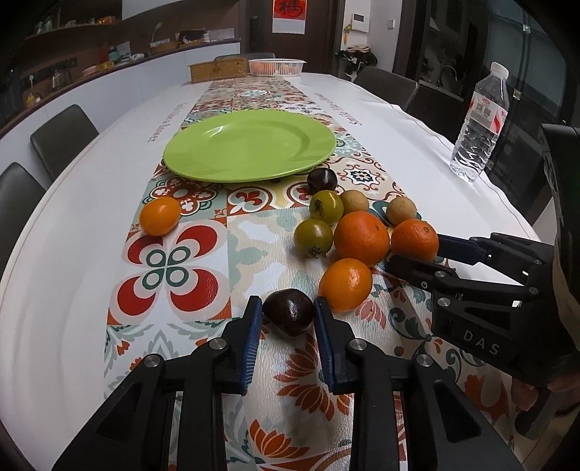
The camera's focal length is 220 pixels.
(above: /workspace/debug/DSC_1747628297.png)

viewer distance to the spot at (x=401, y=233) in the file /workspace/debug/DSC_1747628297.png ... 15.1 centimeters.
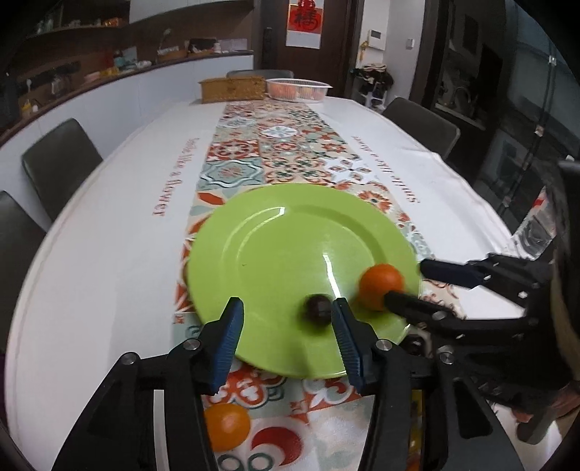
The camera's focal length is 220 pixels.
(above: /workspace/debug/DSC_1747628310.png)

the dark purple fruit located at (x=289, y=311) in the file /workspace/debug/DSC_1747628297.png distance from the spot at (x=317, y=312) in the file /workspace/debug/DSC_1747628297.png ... 1.6 centimeters.
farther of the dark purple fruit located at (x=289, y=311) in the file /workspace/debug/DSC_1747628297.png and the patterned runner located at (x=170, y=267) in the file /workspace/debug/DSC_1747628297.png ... The patterned runner.
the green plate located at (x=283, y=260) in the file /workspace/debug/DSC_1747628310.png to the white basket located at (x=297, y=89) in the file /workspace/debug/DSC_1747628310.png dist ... 77.4 centimeters.
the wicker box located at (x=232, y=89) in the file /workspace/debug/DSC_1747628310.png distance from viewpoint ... 69.4 centimeters.
